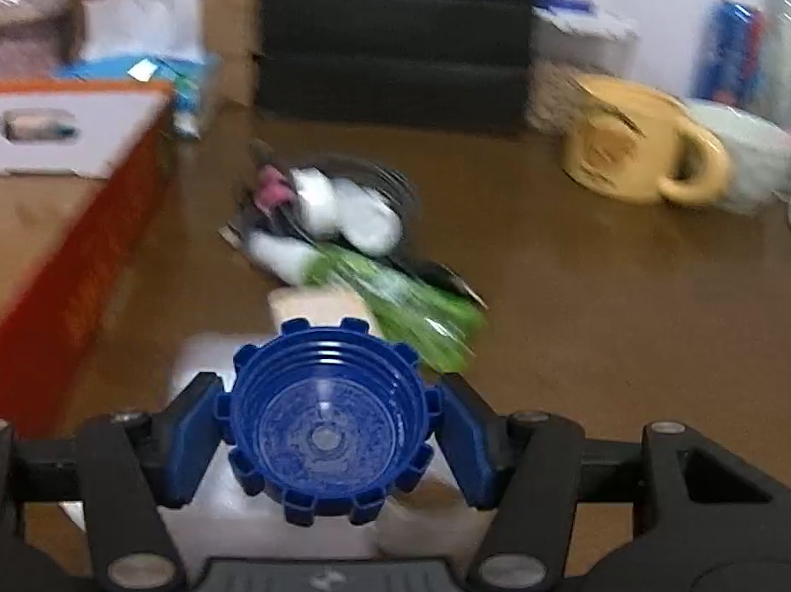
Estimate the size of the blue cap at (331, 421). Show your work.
Physical span: about 4.3 cm
Edge pixels: (221, 423), (437, 420)
Apparent span = sqrt((437 - 221)^2 + (423 - 420)^2) = 216 px
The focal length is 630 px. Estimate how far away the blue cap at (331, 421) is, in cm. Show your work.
Depth = focal length * physical span / apparent span = 630 * 4.3 / 216 = 12.5 cm
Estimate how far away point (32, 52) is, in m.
0.61
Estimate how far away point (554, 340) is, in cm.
31.2
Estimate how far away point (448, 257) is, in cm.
38.3
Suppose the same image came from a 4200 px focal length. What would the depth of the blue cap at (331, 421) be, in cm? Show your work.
Depth = focal length * physical span / apparent span = 4200 * 4.3 / 216 = 83.6 cm
